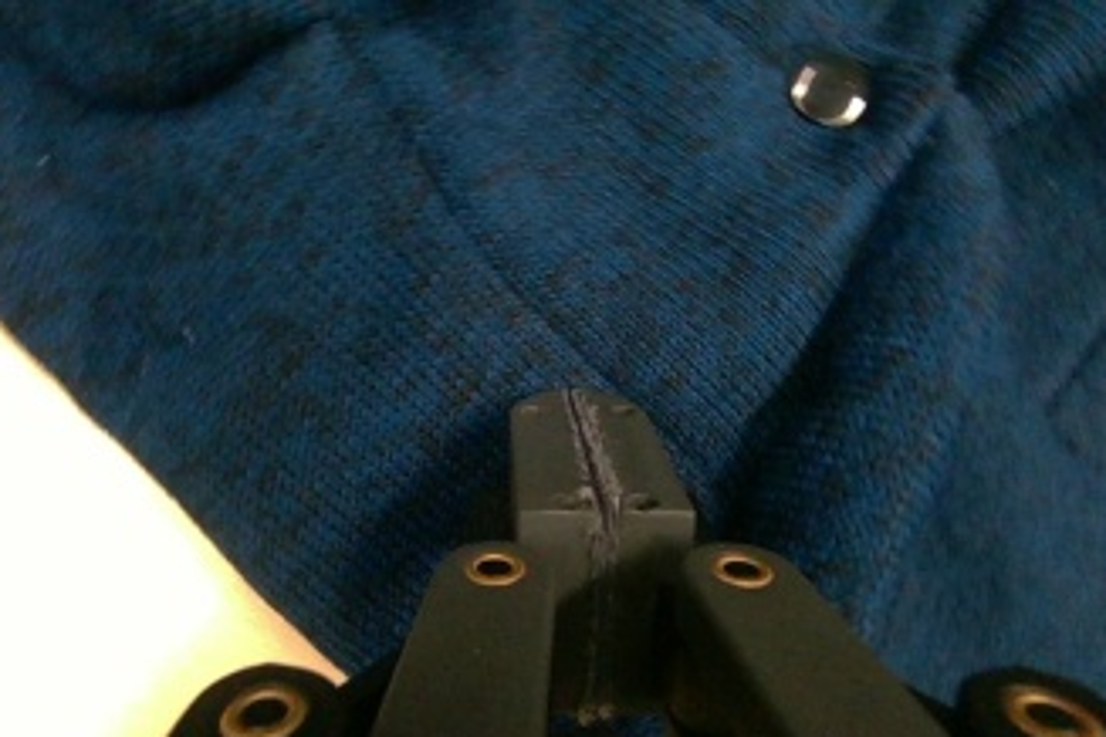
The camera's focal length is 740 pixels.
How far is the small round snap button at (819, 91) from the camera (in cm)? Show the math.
Real size ≈ 1.4 cm
Edges: (789, 91), (867, 91)
Size in the image = 867 - 789 = 78 px
Depth = focal length * real size / size in the image = 740 * 1.4 / 78 = 13.3 cm
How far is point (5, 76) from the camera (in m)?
0.120
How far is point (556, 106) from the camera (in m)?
0.127
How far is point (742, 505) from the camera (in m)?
0.102
